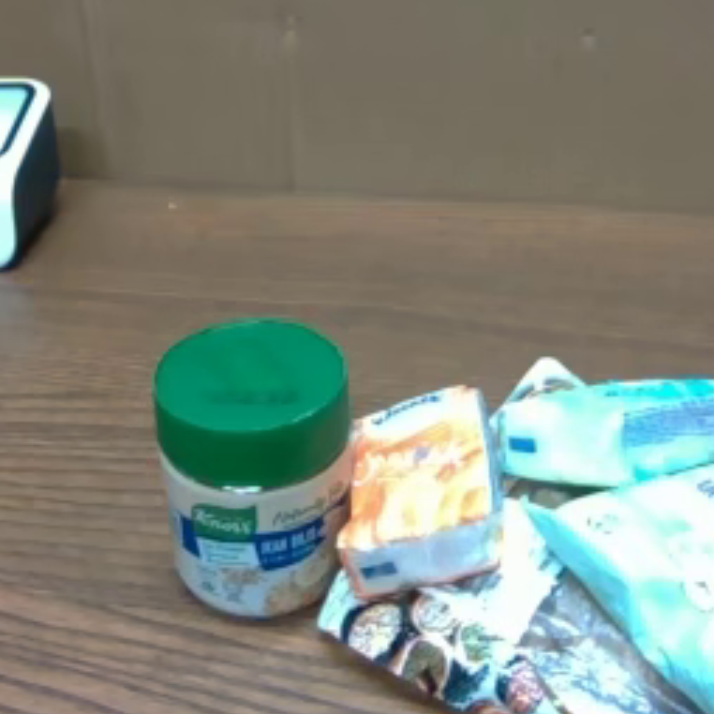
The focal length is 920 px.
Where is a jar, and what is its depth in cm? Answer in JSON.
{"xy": [251, 380], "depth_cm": 29.9}
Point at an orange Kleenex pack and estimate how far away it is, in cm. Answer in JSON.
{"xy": [420, 538], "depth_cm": 28.2}
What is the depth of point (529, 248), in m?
0.558
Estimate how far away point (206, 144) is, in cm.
66.4
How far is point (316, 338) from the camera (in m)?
0.318
